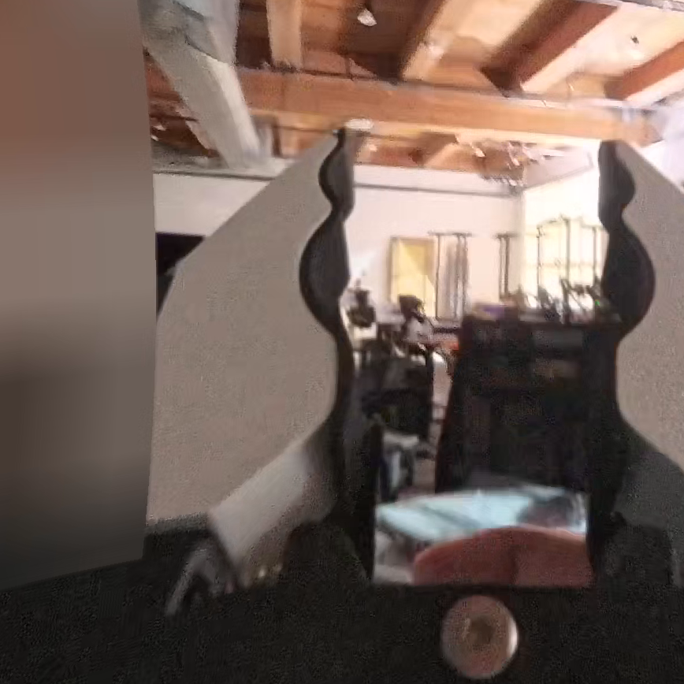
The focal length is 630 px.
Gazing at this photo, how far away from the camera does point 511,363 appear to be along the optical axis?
165.2 centimetres

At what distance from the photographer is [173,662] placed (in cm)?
5.9

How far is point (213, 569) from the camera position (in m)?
0.073

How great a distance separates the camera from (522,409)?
161.1 cm

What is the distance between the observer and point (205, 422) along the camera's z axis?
8.0cm

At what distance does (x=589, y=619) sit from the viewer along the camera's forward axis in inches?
2.16

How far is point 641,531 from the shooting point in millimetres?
62
